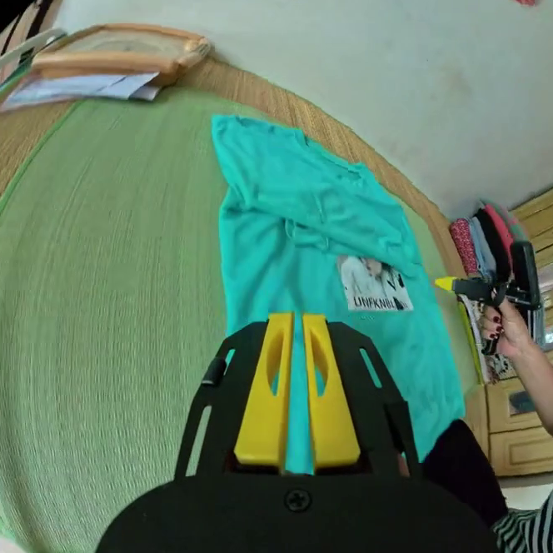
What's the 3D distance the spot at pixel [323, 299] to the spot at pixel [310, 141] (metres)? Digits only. 0.434
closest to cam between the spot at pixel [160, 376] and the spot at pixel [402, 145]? spot at pixel [160, 376]
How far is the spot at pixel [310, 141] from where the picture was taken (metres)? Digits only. 0.551
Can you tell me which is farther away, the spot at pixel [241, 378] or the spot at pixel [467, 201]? spot at pixel [467, 201]
